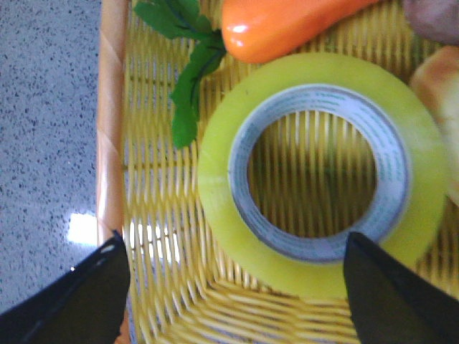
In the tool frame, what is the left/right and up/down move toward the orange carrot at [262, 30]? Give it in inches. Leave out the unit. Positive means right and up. [0.7, 2.8]
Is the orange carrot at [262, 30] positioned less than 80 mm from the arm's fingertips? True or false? false
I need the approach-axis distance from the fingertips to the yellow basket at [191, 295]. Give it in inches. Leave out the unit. 2.5
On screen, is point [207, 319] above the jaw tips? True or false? false
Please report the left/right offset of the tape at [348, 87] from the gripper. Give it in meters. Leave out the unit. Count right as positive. 0.055
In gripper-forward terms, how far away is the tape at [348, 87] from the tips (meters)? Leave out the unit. 0.068
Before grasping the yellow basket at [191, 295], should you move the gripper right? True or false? false
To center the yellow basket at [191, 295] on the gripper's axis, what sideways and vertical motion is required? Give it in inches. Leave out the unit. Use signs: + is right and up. [-0.9, -2.7]
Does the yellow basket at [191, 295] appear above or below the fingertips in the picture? below
